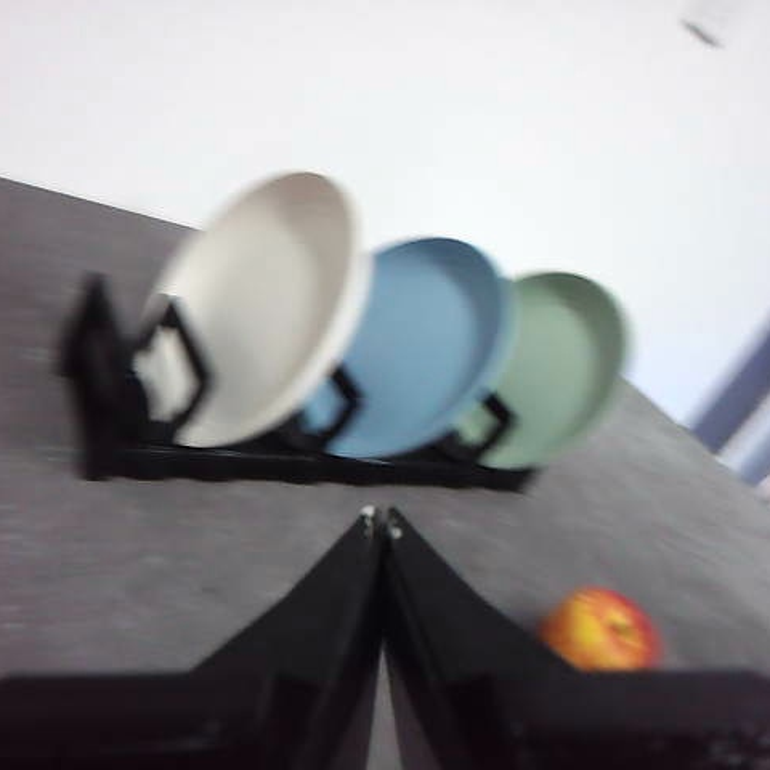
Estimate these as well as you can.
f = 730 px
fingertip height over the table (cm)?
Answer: The drop is 23.0 cm.
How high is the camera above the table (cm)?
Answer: It's 30.7 cm up.
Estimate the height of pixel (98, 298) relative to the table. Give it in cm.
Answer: It's 6.8 cm up.
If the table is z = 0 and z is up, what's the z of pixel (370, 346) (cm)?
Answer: Its height is 8.0 cm.
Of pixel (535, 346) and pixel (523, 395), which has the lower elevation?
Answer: Pixel (523, 395) is lower.
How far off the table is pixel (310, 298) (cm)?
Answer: Its height is 12.8 cm.
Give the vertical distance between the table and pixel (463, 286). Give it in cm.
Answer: Its height is 15.5 cm.
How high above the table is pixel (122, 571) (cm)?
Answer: It's 0.0 cm up.
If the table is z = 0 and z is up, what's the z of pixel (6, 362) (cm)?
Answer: It's 0.0 cm up.
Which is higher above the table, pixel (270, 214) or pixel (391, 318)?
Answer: Pixel (270, 214) is higher.
